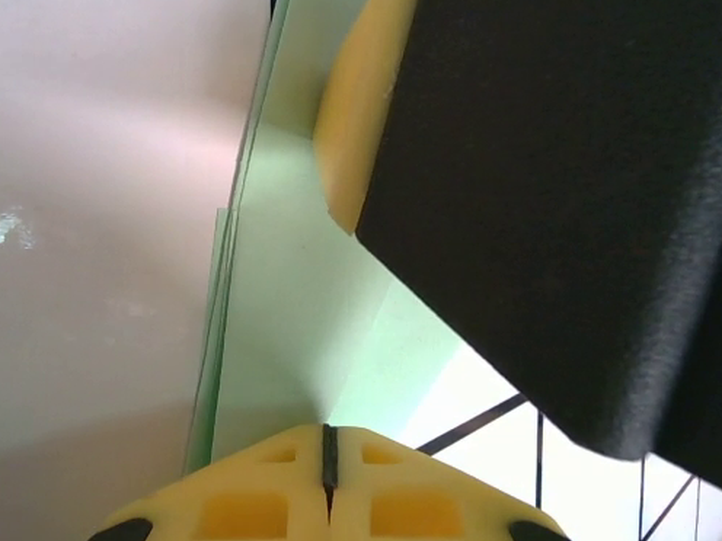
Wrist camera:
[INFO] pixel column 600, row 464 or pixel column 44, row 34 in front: pixel column 44, row 34
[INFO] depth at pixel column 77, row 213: 7.3 centimeters
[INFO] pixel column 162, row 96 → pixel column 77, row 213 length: 2.1 centimeters
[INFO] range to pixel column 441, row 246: 6.5 centimeters
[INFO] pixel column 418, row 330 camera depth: 13.2 centimeters
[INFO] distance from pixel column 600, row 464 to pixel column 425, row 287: 19.2 centimeters
